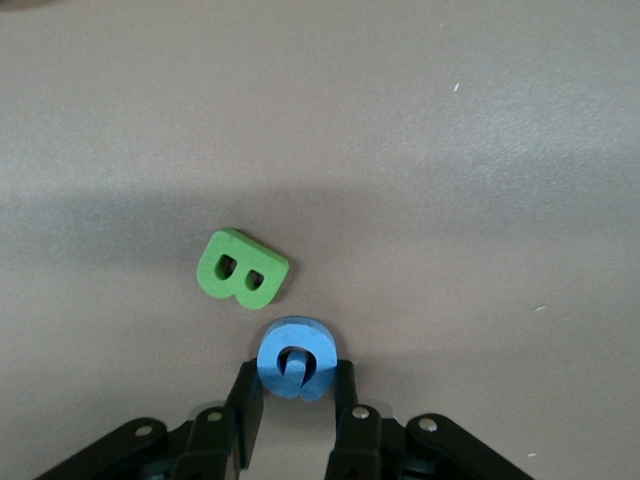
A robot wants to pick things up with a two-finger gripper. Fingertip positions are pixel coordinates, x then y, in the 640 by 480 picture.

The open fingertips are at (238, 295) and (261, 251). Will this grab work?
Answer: No

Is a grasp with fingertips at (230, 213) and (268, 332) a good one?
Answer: No

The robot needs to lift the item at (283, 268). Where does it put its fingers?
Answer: [[183, 237], [304, 302]]

